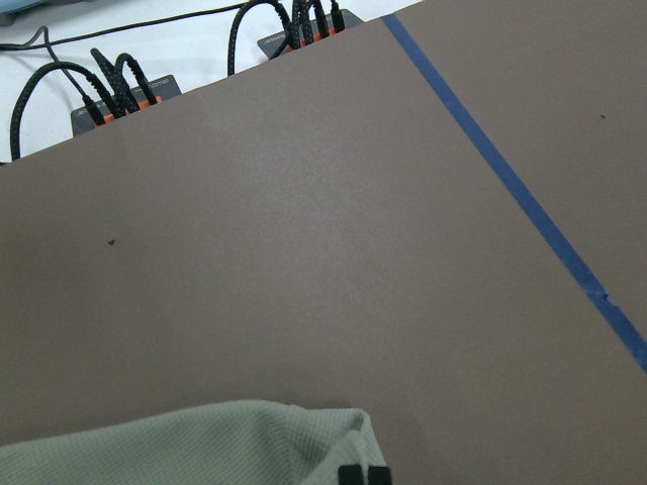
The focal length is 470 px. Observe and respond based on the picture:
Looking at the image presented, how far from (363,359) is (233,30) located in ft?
0.872

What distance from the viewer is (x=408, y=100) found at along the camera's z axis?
0.292 m

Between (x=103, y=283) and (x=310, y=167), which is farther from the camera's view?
(x=310, y=167)

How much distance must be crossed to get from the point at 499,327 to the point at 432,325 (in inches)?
1.32

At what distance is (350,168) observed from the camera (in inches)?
10.71

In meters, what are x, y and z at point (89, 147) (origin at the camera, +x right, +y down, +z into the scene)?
(-0.142, -0.057, 0.282)

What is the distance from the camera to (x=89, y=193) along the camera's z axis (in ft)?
0.882

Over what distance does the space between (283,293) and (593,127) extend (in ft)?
0.689

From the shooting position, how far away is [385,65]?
0.998 ft

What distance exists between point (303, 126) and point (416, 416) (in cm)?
17.5

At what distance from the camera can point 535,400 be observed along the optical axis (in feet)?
0.713

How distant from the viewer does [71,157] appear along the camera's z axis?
27.9 centimetres

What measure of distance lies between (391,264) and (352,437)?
0.095 metres

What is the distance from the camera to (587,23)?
1.036ft

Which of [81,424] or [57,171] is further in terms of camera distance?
[57,171]

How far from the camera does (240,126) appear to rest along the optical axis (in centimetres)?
28.6

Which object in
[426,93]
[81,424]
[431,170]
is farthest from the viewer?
[426,93]

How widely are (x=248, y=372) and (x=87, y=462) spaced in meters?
0.080

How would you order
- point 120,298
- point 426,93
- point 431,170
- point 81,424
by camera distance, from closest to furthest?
1. point 81,424
2. point 120,298
3. point 431,170
4. point 426,93

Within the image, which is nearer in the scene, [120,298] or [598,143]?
[120,298]

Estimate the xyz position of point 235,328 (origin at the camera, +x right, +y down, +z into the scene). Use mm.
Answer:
(-45, 44, 234)

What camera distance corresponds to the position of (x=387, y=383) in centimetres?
22.0

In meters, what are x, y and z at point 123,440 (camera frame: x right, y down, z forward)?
(-0.092, 0.091, 0.213)
